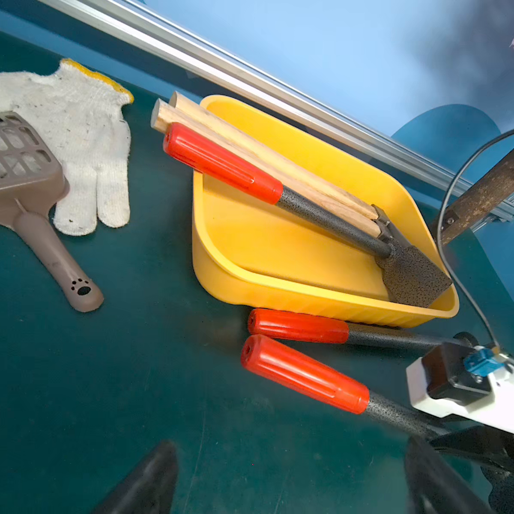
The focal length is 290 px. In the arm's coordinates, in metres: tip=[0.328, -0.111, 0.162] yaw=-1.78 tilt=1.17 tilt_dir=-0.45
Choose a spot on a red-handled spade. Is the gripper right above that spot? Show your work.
Red-handled spade: pixel (227, 168)
Where the gripper would land: (185, 478)
Gap right in the image ≈ -0.028 m (as if seen from straight overhead; perspective puts the point's pixel right of the landing spot)
Gap up in the image ≈ 0.205 m
Image right, in the arm's axes = (cos(yaw), sin(yaw)) = (cos(-1.78), sin(-1.78)) = (-0.208, -0.978)
Image up, in the arm's axes = (-sin(yaw), cos(yaw)) = (0.978, -0.208)
Move = gap right × image right + gap up × image up = -0.028 × (-0.208, -0.978) + 0.205 × (0.978, -0.208) = (0.206, -0.015) m
Target = tip + move = (0.328, -0.111) + (0.206, -0.015) = (0.534, -0.126) m
Length of the move = √(0.206² + (-0.015)²) = 0.207 m
Lined up (within 0.02 m)? 0.207 ≥ 0.02, so no
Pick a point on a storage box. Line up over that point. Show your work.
Storage box: pixel (285, 298)
Where the gripper would land: (185, 478)
Gap right in the image ≈ 0.053 m
Gap up in the image ≈ 0.129 m
Image right, in the arm's axes = (cos(yaw), sin(yaw)) = (cos(-1.78), sin(-1.78)) = (-0.208, -0.978)
Image up, in the arm's axes = (-sin(yaw), cos(yaw)) = (0.978, -0.208)
Move = gap right × image right + gap up × image up = 0.053 × (-0.208, -0.978) + 0.129 × (0.978, -0.208) = (0.115, -0.079) m
Target = tip + move = (0.328, -0.111) + (0.115, -0.079) = (0.443, -0.190) m
Length of the move = √(0.115² + (-0.079)²) = 0.140 m
Lined up already (within 0.02 m)? 0.140 ≥ 0.02, so no
